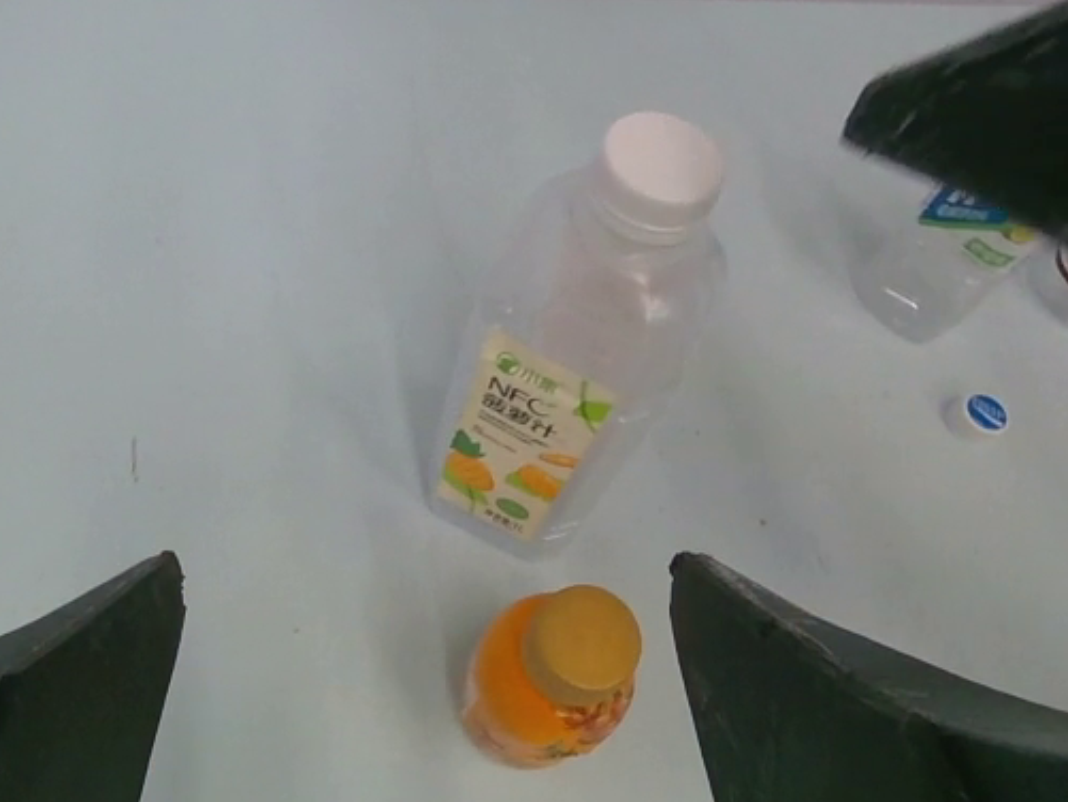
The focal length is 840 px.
Q1. Would the white cap at column 657, row 173 have a bigger row number than the small orange bottle at column 553, row 666 in an image array where row 0 is the top?
A1. no

Q2. Does the white cap at column 657, row 173 need a smaller clear spot on the shelf than the white-capped bottle at column 591, row 303 before the robot sets it down?
A2. yes

